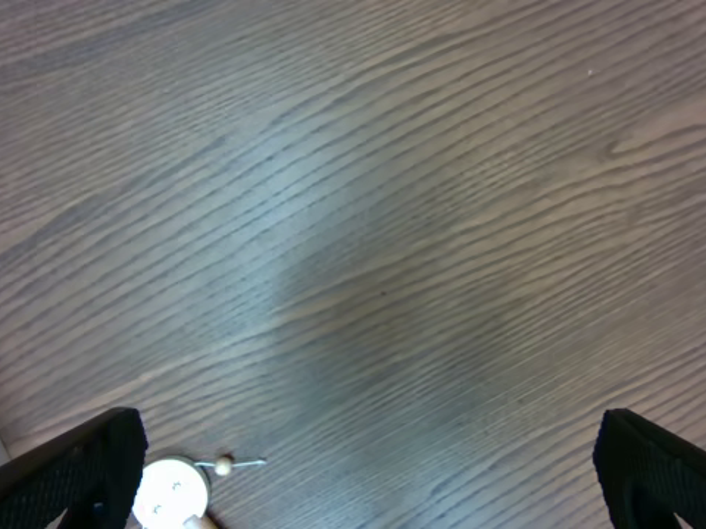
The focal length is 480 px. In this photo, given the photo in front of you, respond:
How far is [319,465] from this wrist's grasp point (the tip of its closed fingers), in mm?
262

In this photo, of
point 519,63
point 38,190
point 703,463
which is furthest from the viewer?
point 519,63

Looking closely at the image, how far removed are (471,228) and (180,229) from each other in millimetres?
199

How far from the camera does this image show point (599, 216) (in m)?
0.342

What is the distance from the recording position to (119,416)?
0.089 m

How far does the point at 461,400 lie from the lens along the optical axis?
13.37 inches

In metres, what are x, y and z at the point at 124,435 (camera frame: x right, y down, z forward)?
(-0.043, 0.032, 0.090)

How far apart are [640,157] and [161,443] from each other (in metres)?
0.395

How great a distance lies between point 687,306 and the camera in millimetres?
351

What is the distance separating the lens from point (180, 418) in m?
0.324

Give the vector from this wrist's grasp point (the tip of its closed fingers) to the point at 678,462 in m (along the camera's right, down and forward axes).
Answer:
(0.047, -0.005, -0.025)

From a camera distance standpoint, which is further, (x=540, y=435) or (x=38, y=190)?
(x=540, y=435)

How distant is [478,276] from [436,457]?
0.133m

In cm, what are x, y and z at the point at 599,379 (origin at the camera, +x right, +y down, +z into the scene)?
(18.2, 8.5, 34.8)

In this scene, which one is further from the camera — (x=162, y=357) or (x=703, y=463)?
(x=162, y=357)

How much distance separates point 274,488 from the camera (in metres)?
0.331

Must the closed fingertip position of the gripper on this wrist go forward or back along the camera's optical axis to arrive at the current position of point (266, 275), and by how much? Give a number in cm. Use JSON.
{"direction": "forward", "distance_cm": 23.0}

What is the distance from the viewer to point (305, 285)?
32.7 cm

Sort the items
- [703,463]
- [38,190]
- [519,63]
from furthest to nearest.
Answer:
[519,63] > [38,190] > [703,463]

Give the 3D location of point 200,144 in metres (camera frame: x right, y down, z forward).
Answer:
(-0.101, -0.079, 0.317)

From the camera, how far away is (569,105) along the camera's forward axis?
33.6cm

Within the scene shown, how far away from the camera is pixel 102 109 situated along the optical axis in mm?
311

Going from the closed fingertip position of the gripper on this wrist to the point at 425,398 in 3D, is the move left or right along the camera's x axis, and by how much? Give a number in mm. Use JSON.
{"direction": "right", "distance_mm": 50}

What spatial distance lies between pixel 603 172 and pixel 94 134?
352 mm

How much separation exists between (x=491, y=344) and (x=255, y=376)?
0.168 metres

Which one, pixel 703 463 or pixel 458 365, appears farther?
pixel 458 365

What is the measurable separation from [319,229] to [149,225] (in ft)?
0.369
